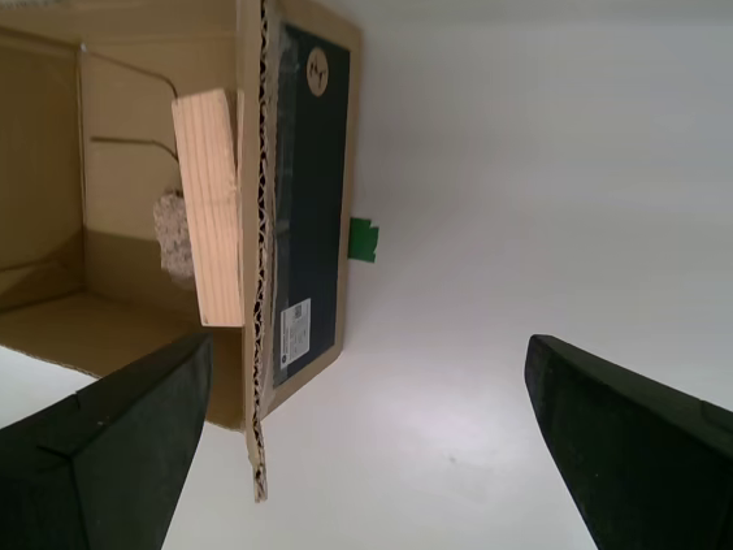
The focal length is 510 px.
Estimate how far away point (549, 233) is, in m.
0.260
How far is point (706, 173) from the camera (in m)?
0.226
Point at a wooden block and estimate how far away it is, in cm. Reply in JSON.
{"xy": [203, 116], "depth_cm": 26.3}
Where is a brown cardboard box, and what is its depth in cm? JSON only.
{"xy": [29, 246], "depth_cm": 36.8}
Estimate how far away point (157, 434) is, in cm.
8.2
